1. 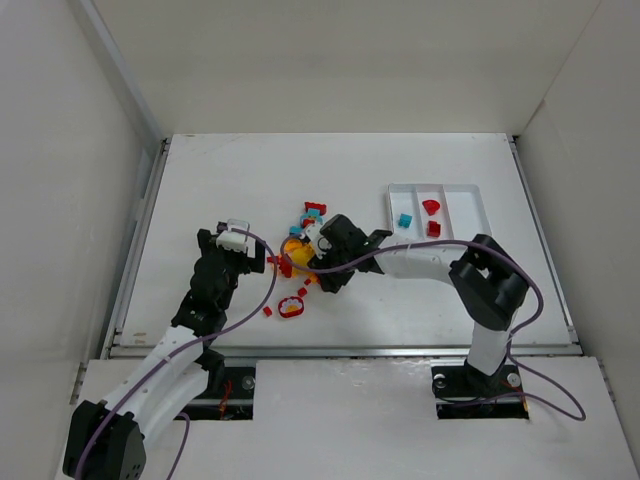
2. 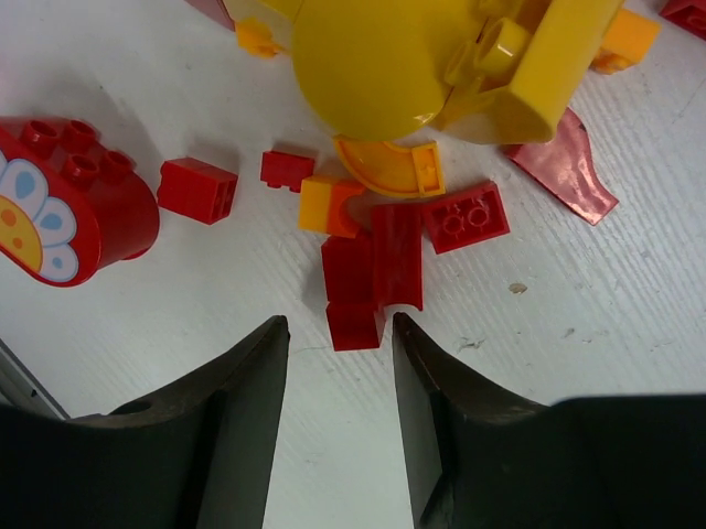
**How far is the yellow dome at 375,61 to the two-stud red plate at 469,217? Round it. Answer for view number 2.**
about 6 cm

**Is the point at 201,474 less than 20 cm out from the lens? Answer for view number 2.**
yes

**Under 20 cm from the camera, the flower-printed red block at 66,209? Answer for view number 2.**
yes

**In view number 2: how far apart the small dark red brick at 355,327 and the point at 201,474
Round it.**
about 9 cm

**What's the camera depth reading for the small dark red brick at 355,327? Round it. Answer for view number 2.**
about 15 cm

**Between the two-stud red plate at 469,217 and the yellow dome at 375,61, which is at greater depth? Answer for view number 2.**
the two-stud red plate

